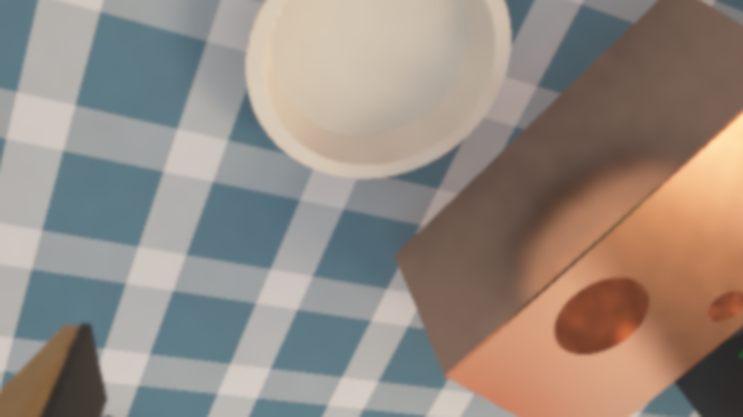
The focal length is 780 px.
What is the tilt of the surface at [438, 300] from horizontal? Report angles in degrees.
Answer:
90
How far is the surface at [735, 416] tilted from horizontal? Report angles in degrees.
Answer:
90
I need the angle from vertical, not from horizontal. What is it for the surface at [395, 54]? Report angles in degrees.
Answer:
90
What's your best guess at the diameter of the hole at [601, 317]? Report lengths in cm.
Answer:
2.3
